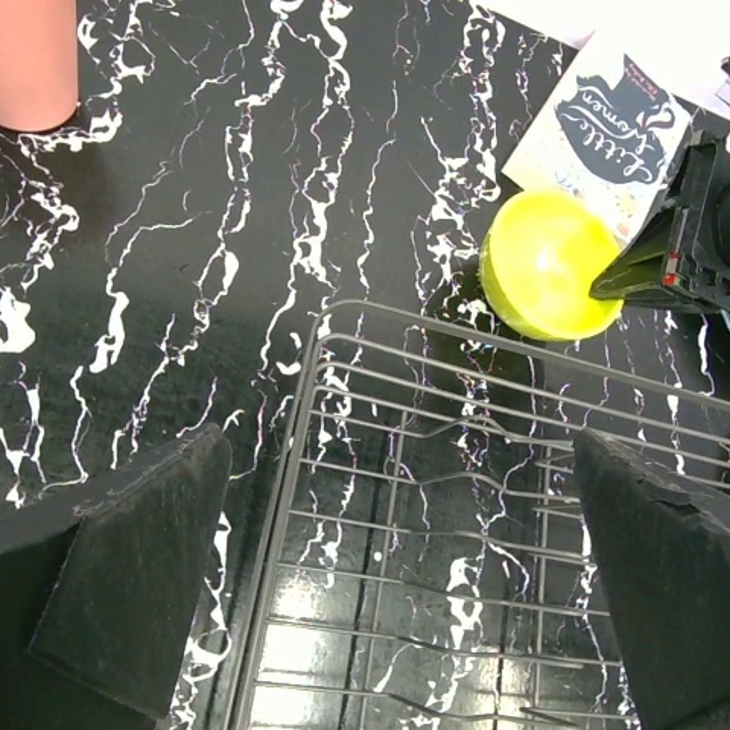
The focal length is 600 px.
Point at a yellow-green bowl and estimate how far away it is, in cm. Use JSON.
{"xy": [546, 251], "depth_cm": 43.8}
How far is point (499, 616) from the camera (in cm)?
38.9
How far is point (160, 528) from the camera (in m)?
0.11
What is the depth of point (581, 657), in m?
0.40
